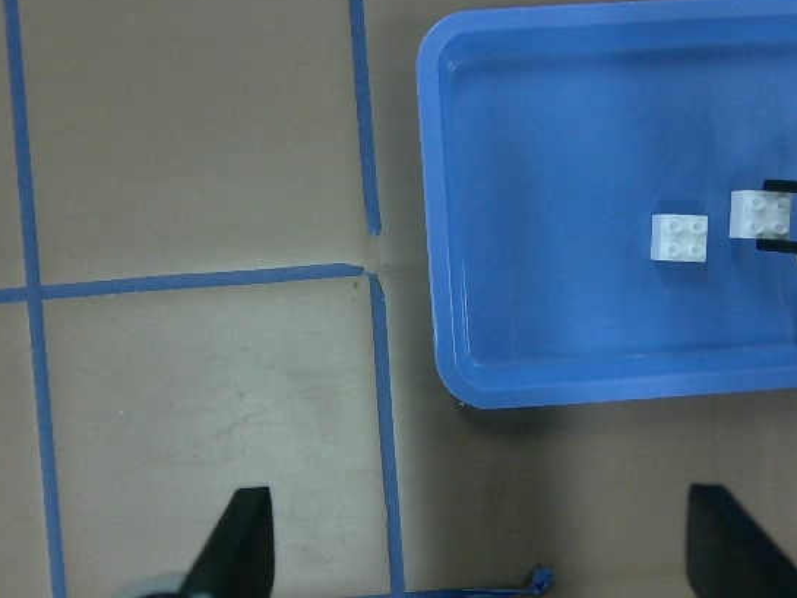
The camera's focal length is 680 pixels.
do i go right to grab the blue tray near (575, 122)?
yes
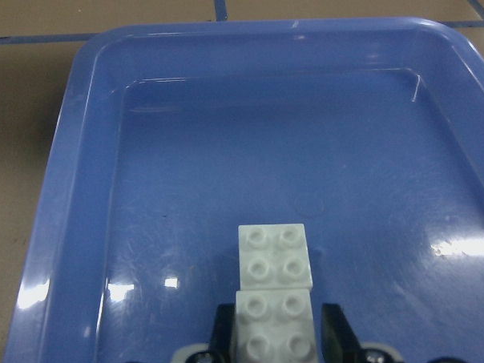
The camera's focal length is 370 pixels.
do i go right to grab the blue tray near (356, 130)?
yes
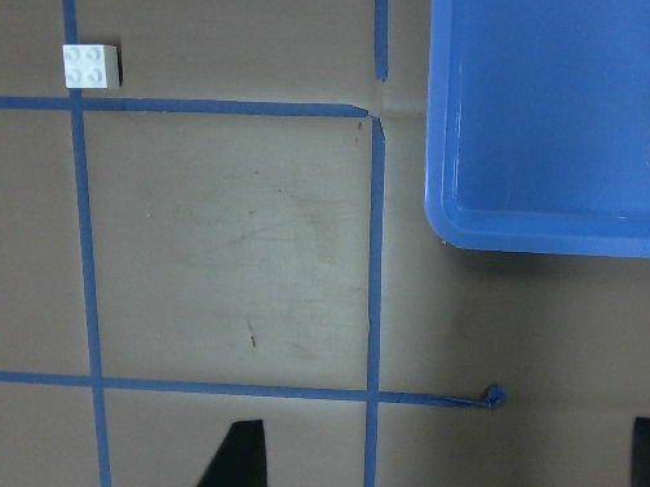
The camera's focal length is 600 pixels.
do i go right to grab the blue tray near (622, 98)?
yes
